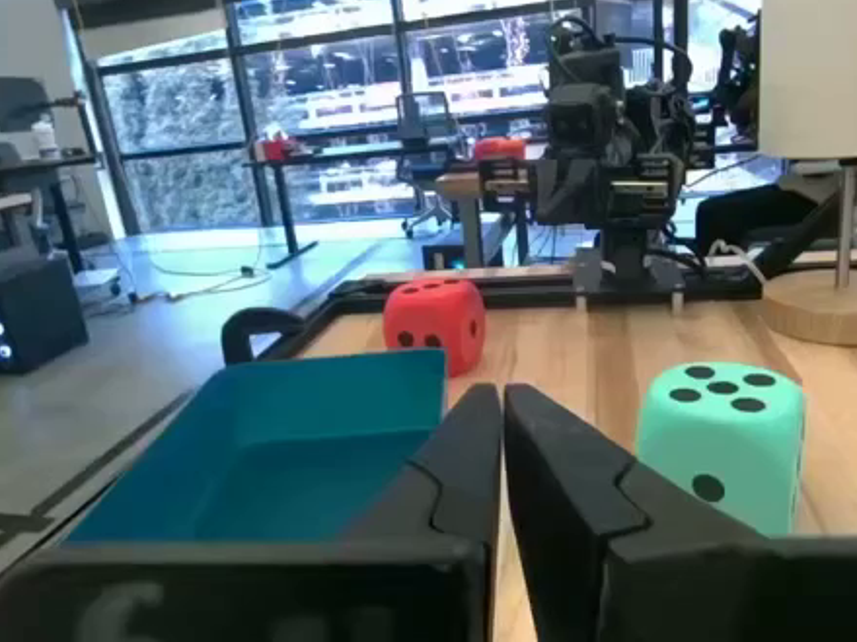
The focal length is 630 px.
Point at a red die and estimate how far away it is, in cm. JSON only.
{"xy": [433, 310], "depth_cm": 58.6}
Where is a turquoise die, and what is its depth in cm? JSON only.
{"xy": [723, 407], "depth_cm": 33.9}
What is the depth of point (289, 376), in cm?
50.0
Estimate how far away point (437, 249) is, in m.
2.638
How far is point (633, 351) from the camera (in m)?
0.613
